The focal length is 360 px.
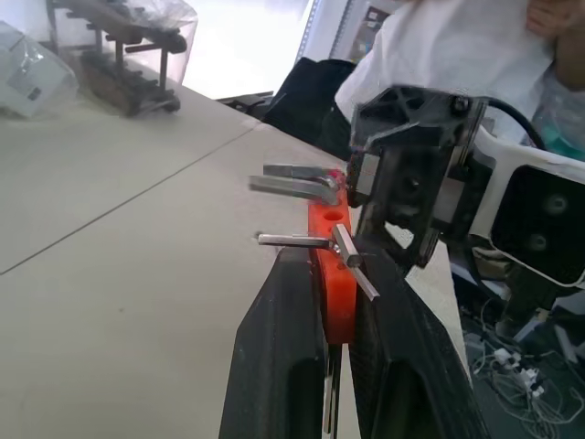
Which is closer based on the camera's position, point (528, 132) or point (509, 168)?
point (509, 168)

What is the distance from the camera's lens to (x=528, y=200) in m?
0.14

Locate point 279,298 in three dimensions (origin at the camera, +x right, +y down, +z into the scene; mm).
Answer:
(-3, 14, 69)

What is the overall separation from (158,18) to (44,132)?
8.62 inches

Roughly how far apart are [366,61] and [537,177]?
2.323 ft

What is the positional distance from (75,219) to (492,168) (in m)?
0.33

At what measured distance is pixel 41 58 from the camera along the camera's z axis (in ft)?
1.32

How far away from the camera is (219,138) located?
0.58 meters

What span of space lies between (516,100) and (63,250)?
749 mm

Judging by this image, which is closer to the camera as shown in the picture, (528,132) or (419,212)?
(419,212)

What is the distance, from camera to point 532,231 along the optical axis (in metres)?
0.15

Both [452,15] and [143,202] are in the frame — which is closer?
[143,202]

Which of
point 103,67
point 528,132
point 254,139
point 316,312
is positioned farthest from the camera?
point 254,139

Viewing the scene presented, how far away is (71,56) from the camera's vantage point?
0.50 meters

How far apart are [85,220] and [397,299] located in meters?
0.33

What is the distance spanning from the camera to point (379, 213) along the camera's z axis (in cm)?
16.0

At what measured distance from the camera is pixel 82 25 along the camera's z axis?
0.47 metres

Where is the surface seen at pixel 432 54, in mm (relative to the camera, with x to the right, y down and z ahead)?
(263, -318, 678)

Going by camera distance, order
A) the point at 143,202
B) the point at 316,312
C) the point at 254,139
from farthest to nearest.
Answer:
the point at 254,139
the point at 143,202
the point at 316,312

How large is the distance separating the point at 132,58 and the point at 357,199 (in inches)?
18.21

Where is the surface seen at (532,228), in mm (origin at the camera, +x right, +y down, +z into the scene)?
(97, 2, 145)

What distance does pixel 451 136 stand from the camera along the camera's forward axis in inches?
5.68

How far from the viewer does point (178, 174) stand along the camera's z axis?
446mm
